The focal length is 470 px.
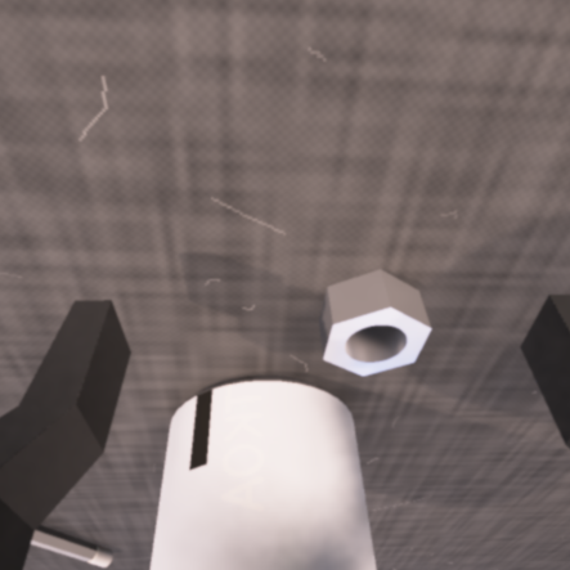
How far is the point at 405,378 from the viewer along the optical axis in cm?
16.3

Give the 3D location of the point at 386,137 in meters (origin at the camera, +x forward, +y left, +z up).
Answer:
(0.096, -0.021, 0.030)

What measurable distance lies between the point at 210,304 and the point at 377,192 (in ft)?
0.18

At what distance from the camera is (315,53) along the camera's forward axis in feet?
0.28

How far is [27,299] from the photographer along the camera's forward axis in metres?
0.13

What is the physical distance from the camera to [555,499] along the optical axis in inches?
10.05

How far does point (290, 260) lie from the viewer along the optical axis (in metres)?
0.12

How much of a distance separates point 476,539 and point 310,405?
22.5 centimetres

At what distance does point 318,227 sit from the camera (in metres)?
0.11

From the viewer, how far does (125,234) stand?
11.2 centimetres

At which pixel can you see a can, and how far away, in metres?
(263, 507), 0.124 metres

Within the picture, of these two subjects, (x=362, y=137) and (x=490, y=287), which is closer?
(x=362, y=137)

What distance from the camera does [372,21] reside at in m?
0.08

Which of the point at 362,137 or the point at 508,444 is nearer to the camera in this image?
the point at 362,137

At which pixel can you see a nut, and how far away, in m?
(372, 308), 0.116 m

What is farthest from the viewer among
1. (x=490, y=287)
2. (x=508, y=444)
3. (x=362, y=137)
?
(x=508, y=444)

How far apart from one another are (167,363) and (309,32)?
0.347ft

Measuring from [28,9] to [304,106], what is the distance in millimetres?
49

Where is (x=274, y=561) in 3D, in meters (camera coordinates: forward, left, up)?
(0.116, 0.002, -0.067)
